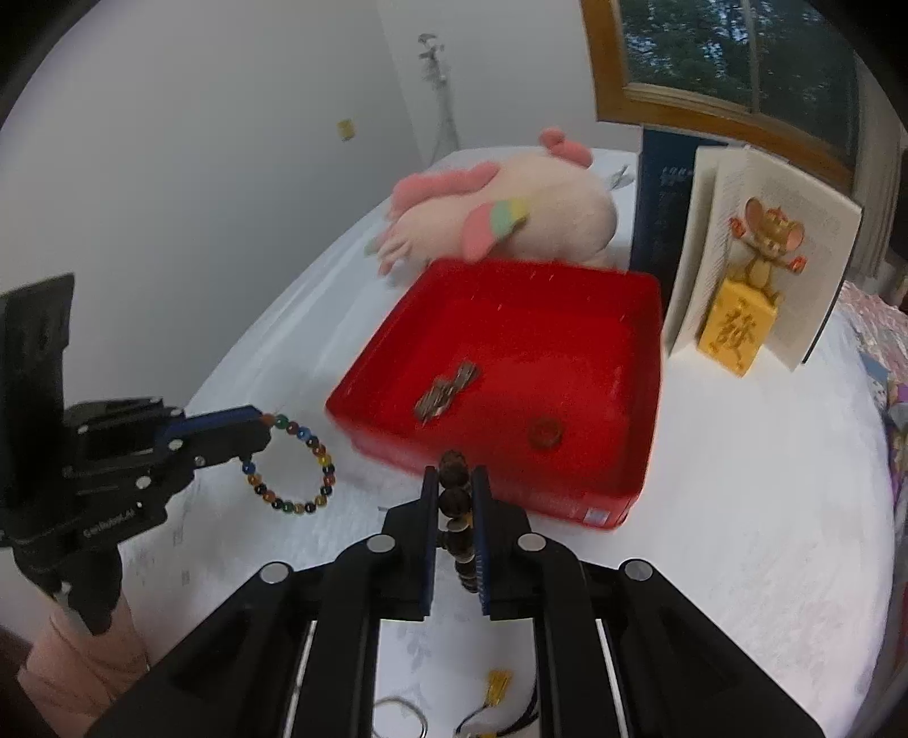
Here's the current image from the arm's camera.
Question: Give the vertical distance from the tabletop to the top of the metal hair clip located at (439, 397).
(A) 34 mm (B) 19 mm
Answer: B

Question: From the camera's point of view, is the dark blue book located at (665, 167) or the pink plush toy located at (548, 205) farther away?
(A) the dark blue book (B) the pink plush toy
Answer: B

